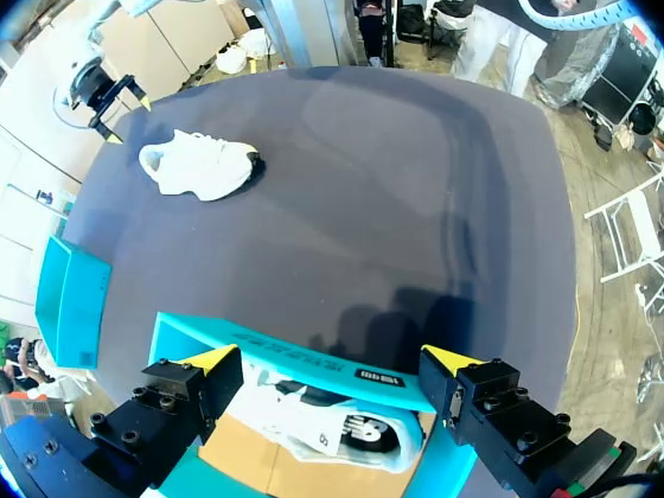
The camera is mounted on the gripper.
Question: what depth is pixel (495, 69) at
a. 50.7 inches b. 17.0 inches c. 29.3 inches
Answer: a.

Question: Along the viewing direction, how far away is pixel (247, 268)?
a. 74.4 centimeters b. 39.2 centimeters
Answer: b.

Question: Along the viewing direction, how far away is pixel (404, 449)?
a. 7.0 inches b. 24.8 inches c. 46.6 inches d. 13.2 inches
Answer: a.

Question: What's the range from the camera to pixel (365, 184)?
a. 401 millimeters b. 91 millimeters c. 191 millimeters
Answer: a.

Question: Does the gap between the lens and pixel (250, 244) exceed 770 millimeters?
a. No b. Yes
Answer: a.

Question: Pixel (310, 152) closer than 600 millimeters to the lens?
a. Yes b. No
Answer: a.

